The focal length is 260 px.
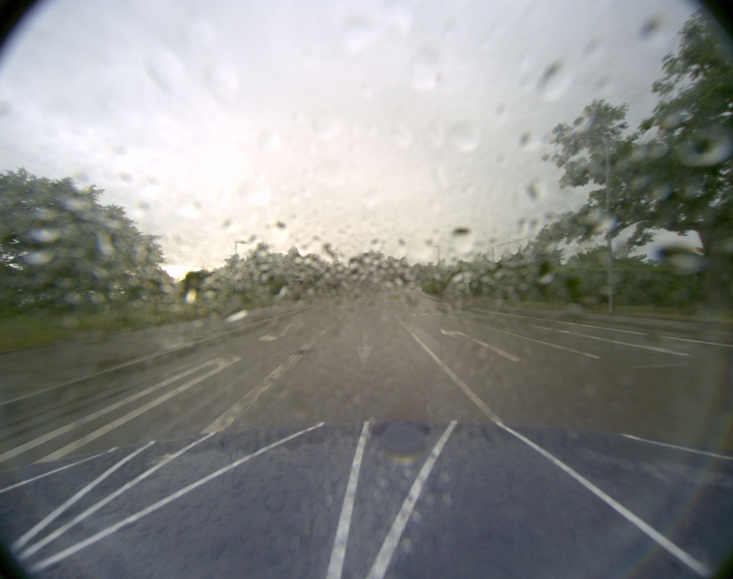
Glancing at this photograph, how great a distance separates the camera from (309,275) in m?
48.6

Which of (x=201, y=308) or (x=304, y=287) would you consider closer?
(x=201, y=308)

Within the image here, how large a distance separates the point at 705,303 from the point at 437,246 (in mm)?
31120

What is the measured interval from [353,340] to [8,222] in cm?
1868

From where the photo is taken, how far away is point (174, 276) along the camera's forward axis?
65.9 m

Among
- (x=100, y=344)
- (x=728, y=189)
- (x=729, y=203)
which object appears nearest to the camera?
(x=100, y=344)

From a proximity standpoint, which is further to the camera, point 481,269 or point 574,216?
point 481,269

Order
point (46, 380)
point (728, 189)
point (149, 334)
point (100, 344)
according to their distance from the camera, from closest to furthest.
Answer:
point (46, 380), point (100, 344), point (149, 334), point (728, 189)

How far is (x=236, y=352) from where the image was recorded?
701 centimetres

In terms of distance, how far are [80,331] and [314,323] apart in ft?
26.9

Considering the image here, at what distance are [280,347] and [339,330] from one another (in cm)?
334

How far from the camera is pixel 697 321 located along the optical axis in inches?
350

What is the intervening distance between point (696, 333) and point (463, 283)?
872 inches

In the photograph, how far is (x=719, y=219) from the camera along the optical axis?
1032 centimetres

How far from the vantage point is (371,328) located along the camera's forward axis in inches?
436

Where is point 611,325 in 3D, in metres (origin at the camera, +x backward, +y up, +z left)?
(-9.86, -1.26, -9.33)

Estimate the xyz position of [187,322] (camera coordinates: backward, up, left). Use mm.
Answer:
(-11590, -1362, 8130)

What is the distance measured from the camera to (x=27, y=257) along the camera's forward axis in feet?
43.5

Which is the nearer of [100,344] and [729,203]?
[100,344]

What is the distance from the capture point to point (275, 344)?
26.3 ft

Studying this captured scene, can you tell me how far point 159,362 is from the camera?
558 cm

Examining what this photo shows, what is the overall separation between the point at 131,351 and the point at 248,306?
12.2m

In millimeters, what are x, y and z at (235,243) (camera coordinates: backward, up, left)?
(-16277, 3058, 8391)
